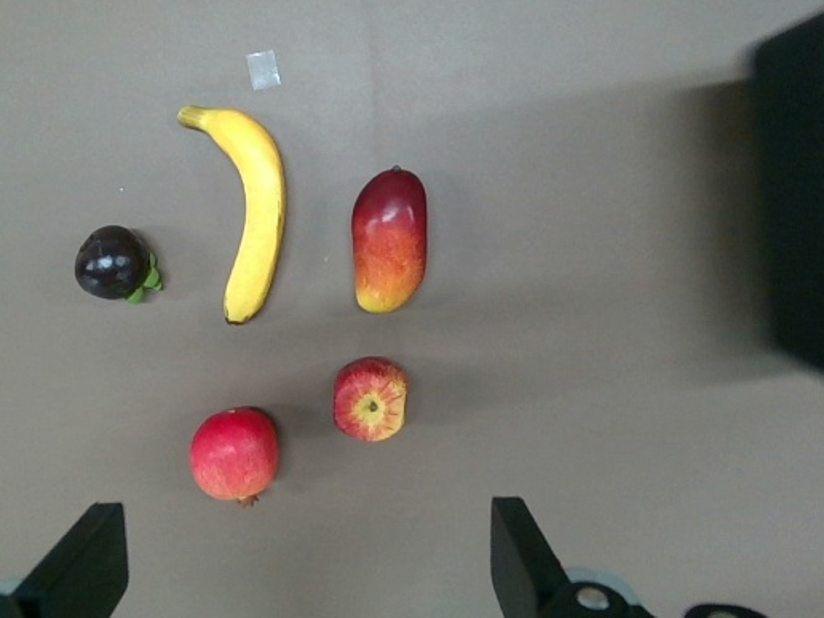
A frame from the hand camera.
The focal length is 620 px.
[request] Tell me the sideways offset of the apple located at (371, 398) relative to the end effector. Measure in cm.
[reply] Right 2.6 cm
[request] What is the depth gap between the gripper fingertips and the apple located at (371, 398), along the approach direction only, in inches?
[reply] 13.9 in
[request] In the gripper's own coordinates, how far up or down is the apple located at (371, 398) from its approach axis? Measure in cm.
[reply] Down 6.8 cm
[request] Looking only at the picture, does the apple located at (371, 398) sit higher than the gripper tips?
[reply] Yes
